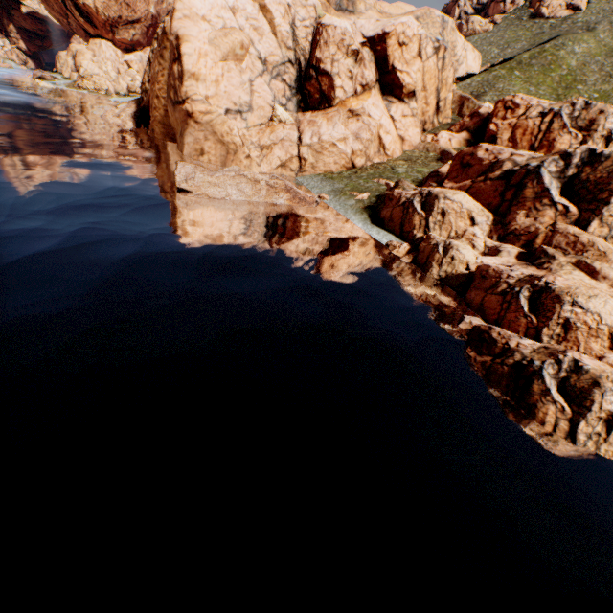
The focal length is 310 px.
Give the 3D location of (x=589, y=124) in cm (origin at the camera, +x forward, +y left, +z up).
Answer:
(3747, -3460, 2231)

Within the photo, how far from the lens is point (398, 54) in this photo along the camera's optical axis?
42938 millimetres

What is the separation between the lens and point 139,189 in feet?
78.2

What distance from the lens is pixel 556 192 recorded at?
20969 millimetres

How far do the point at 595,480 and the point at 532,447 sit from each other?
5.97ft

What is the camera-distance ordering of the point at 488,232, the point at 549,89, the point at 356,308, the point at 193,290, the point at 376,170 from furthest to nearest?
1. the point at 549,89
2. the point at 376,170
3. the point at 488,232
4. the point at 356,308
5. the point at 193,290

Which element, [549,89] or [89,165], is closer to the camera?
[89,165]

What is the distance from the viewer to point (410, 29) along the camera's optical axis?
42.3 m

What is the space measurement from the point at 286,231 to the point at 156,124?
32904 millimetres

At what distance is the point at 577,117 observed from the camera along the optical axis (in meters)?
38.6

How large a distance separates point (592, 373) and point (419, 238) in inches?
583

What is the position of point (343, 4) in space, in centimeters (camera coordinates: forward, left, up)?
(4681, -563, 4615)

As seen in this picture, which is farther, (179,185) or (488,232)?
(179,185)

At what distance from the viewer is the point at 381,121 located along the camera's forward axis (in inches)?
1656

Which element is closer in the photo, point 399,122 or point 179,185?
point 179,185

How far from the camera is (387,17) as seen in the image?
47.9 meters

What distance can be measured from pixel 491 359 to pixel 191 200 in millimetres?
22793

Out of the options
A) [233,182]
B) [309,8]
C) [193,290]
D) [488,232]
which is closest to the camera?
[193,290]

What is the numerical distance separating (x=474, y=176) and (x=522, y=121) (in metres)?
25.1

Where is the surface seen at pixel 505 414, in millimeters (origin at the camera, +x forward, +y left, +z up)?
(11398, -7391, -4007)

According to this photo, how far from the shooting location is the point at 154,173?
2816cm

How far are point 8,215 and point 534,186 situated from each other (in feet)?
105

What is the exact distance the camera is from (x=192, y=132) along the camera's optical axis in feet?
118
